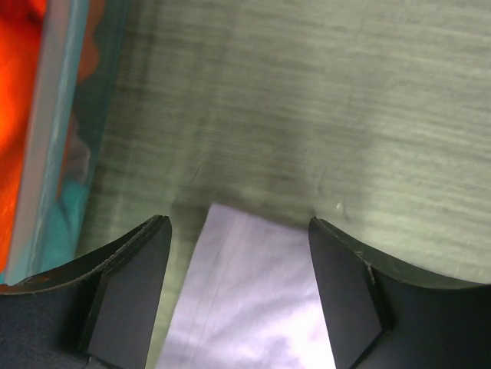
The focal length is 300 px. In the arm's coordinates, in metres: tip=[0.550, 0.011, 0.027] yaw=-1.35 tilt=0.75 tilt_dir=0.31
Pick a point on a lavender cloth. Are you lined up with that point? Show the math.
Lavender cloth: pixel (248, 313)
Where the gripper would land if it went straight down: (240, 219)
Offset right in the picture ≈ 0.003 m
Offset up in the picture ≈ -0.053 m
Picture right, in the arm's axes = (cos(yaw), sin(yaw)) = (cos(-1.35), sin(-1.35)) = (0.219, -0.976)
Picture up, in the arm's axes = (-sin(yaw), cos(yaw)) = (0.976, 0.219)
Move = offset right · picture right + offset up · picture up = 0.003 · (0.219, -0.976) + (-0.053) · (0.976, 0.219) = (-0.051, -0.015) m
Target = tip + move = (0.550, 0.011) + (-0.051, -0.015) = (0.499, -0.004) m
Length of the move = √((-0.051)² + (-0.015)²) = 0.053 m
Lined up (within 0.02 m)? 0.053 ≥ 0.02, so no
